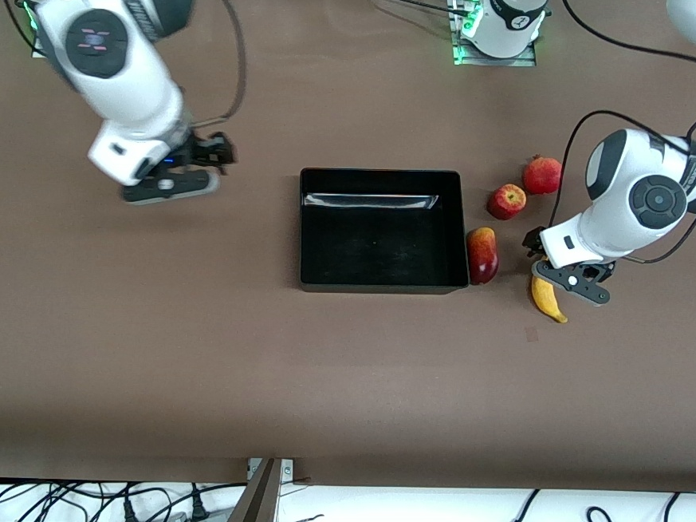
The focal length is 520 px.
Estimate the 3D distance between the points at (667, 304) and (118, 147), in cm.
111.4
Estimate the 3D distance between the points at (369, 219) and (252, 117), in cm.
36.1
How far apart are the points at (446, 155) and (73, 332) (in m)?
0.886
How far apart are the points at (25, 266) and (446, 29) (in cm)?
112.3
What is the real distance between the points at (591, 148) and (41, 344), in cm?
125.6
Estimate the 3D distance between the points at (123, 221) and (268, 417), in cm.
50.9
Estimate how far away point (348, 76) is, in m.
1.237
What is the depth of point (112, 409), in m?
0.999
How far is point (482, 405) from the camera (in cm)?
100.2
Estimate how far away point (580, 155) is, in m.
1.171
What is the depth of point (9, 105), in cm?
121.5
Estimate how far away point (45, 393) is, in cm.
100.8
